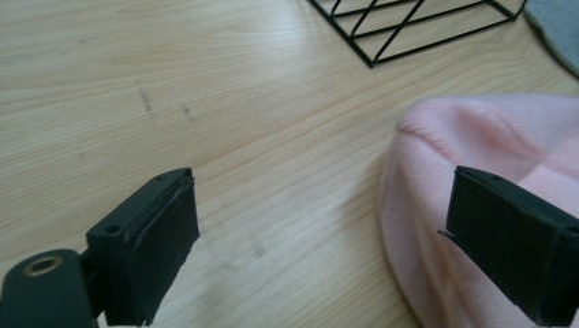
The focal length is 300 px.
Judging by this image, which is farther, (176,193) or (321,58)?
(321,58)

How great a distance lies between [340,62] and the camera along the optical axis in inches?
9.20

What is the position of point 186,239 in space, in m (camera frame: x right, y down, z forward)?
(-0.031, 0.022, 0.088)

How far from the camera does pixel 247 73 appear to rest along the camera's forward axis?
8.46 inches

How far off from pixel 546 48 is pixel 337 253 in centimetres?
29.7

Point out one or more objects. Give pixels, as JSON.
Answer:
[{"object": "soft pink fleece beanie", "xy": [478, 137]}]

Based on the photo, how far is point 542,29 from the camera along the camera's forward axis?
0.918ft

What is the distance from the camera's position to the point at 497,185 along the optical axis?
81 millimetres

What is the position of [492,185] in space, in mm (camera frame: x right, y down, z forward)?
(56, 6, 81)

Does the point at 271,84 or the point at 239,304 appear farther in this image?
the point at 271,84

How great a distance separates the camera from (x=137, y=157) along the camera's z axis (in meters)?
0.170

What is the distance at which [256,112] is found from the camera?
19.7 cm

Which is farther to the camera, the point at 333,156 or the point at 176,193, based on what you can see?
the point at 333,156

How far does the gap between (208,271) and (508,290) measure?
119 millimetres

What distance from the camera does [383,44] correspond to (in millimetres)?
252

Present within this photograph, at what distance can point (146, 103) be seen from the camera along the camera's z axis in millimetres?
190

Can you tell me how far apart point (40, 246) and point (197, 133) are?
0.313ft

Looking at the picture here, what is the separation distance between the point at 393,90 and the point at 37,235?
0.771 feet
